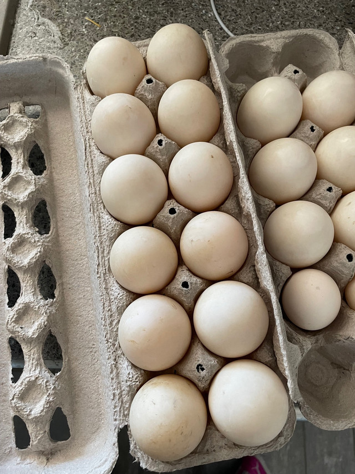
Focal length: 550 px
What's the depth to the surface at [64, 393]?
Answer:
about 36.0 centimeters
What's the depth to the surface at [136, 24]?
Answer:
about 49.6 centimeters
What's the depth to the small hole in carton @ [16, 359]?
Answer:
about 39.2 centimeters
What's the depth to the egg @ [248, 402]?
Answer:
about 29.6 centimeters
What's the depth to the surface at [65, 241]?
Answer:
about 40.3 centimeters
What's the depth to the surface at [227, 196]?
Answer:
about 35.9 centimeters
